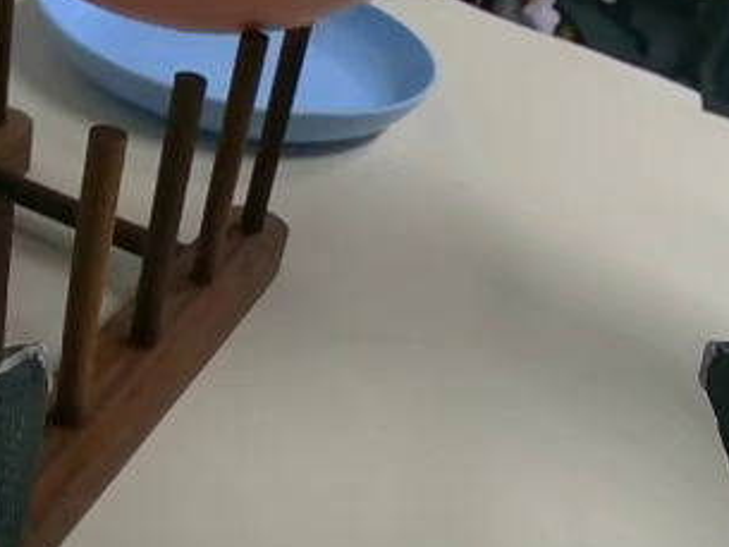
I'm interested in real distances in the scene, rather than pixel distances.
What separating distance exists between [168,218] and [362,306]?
107mm

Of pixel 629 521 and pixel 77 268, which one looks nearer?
pixel 77 268

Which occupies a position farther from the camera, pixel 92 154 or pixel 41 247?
pixel 41 247

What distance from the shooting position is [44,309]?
27.7 centimetres

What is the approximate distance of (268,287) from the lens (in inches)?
12.75

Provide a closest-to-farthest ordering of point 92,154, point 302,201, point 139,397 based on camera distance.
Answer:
point 92,154
point 139,397
point 302,201

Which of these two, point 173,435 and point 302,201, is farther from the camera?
point 302,201

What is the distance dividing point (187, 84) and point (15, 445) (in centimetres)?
14.1

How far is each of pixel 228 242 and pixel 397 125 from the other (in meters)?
0.179

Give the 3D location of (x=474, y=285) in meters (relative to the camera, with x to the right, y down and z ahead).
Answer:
(0.041, 0.005, 0.363)

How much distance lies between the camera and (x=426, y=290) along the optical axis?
350 millimetres

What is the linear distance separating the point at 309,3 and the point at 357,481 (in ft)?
0.416

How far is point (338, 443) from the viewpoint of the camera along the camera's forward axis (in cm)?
27.0

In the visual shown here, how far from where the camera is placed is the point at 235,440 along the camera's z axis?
25.9 centimetres

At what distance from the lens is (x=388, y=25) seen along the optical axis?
0.522 meters

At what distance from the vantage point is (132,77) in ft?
1.257

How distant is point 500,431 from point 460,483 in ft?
0.102

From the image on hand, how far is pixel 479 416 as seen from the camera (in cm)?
29.7

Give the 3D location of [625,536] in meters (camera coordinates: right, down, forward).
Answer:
(0.072, 0.074, 0.270)

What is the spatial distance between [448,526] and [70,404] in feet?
0.343

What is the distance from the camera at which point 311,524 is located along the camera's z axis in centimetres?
24.1

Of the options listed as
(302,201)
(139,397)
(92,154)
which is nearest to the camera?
(92,154)

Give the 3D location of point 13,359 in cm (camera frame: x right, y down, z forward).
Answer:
(-3.4, 0.8, 9.1)
